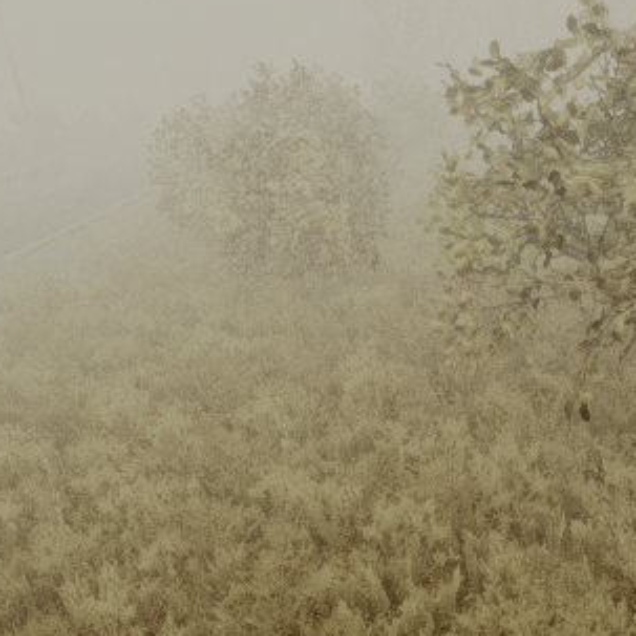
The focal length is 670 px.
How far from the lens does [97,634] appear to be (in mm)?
5071

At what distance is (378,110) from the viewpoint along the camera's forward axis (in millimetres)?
22414

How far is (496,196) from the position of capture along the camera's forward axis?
6257 mm

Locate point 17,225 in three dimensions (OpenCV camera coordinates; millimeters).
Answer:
(-8995, -2807, 19303)

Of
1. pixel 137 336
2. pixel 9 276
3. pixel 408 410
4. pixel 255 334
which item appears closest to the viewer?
pixel 408 410

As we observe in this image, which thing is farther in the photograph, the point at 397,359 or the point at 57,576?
the point at 397,359

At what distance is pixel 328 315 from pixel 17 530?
5.05 meters

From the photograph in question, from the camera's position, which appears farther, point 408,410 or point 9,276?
point 9,276

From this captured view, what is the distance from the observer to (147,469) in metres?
6.73

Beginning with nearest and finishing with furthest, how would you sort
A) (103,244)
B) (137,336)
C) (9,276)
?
(137,336), (9,276), (103,244)

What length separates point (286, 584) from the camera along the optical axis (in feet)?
15.3

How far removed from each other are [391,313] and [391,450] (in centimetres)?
266

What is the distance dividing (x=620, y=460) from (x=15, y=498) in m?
5.44

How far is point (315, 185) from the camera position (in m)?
10.2

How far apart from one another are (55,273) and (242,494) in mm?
9846

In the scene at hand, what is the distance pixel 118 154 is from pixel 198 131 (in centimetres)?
2746

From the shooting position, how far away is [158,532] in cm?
542

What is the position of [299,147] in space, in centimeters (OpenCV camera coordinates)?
(-32, -274, 1044)

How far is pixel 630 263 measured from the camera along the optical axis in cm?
531

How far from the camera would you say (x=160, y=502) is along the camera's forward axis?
572cm

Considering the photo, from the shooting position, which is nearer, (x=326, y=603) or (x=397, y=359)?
(x=326, y=603)

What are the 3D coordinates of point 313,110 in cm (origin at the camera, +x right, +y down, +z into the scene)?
(-11, -464, 1442)
